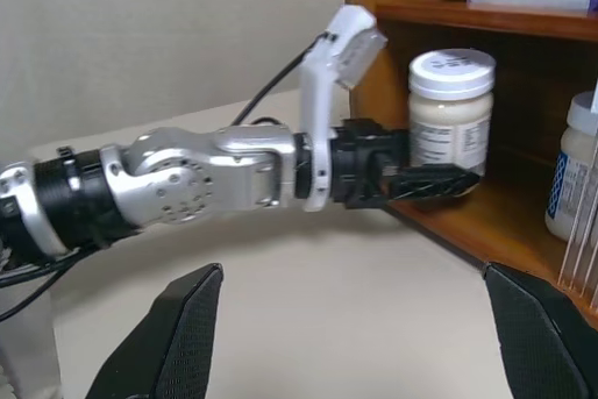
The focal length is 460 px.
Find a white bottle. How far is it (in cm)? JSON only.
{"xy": [451, 82], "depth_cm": 28.0}
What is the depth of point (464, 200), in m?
0.353
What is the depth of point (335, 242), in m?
0.356
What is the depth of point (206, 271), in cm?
10.1
